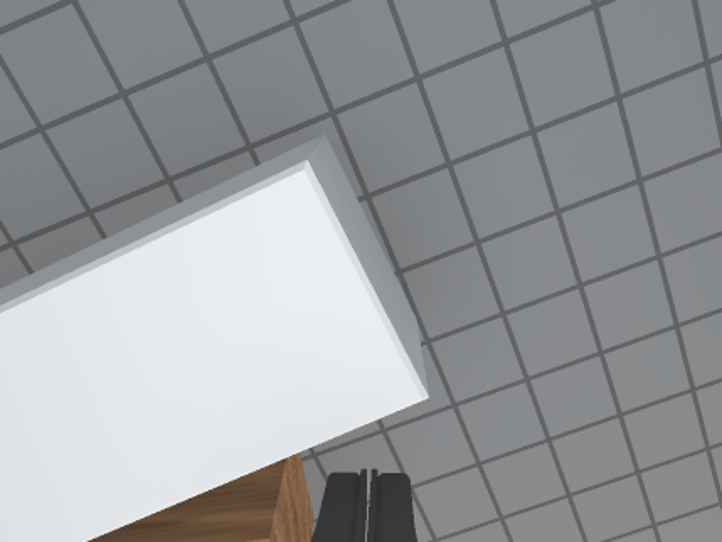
Prompt: What is the depth value of the block seen at (219, 526) (centimetres)? A rough figure will do. Leave out the unit.
Response: 14

Prompt: Camera-to-point (244, 100) range (centimetres)? A rough figure will do. Leave out the unit.
Response: 14

Prompt: distance camera point (542, 534)
Use centimetres. A rough figure will do. Leave out the unit.
Response: 19

